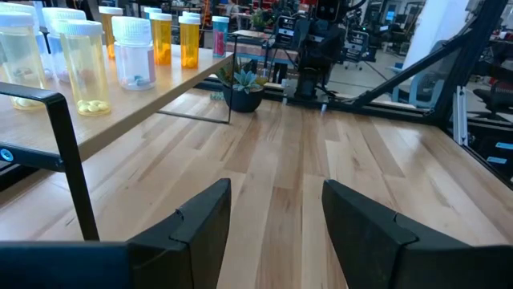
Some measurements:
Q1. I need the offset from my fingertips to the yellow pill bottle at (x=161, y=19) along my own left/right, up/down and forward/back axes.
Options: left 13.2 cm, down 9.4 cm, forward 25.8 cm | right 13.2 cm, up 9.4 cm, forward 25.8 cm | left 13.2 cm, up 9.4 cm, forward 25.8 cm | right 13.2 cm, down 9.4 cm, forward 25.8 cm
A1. left 13.2 cm, up 9.4 cm, forward 25.8 cm

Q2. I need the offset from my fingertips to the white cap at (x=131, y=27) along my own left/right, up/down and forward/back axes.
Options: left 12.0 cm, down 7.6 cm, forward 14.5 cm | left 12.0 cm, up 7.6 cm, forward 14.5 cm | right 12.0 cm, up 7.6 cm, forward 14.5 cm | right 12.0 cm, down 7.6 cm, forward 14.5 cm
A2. left 12.0 cm, up 7.6 cm, forward 14.5 cm

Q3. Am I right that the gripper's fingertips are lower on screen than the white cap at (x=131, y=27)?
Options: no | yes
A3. yes

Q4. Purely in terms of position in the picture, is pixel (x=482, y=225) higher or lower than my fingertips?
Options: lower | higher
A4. lower

